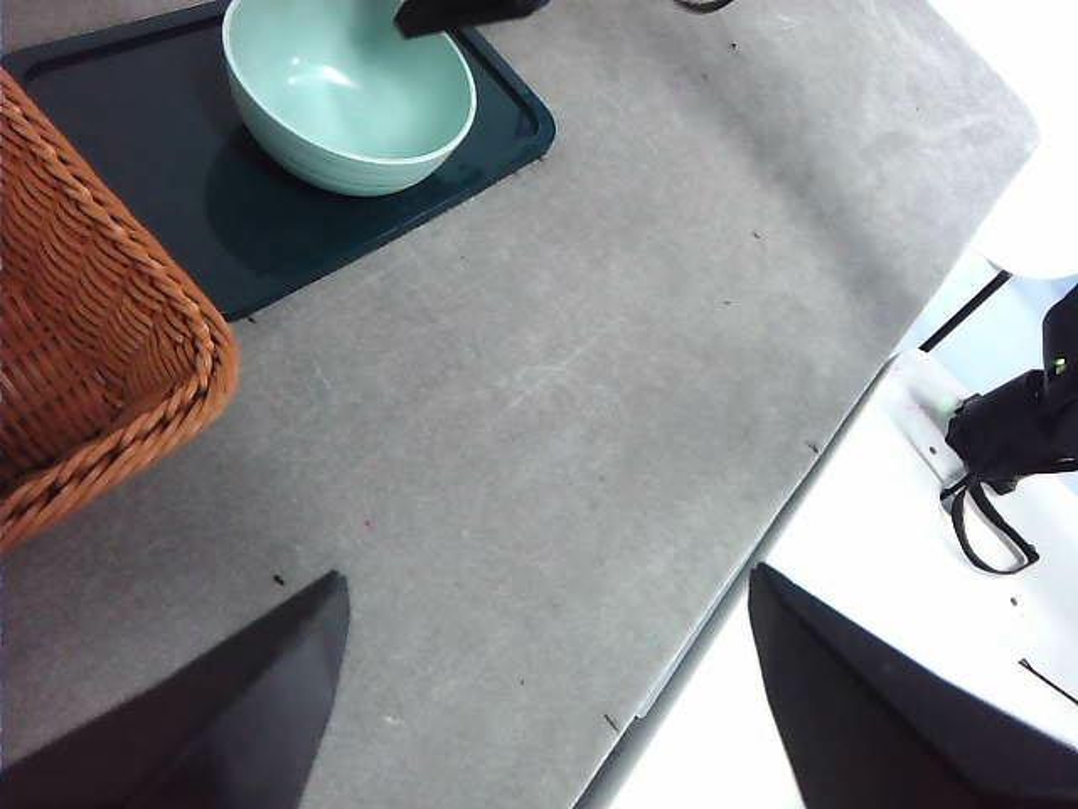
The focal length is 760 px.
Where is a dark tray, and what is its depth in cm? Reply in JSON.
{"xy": [137, 93], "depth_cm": 38.1}
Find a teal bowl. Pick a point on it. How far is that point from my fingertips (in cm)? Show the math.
Where the fingertips would meet: at (558, 589), depth ≈ 12.3 cm
Teal bowl: at (361, 108), depth ≈ 43.2 cm
Ahead = object depth - fingertip depth = 43.2 - 12.3 = 30.9 cm
Right of the fingertips ≈ -10.8 cm
Down from the fingertips ≈ -19.7 cm
Straight-line distance = √(ahead² + right² + down²) = √(30.9² + (-10.8)² + (-19.7)²) = 38.2 cm
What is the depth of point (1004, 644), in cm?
47.3
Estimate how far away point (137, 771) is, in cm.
7.2
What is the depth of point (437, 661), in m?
0.33
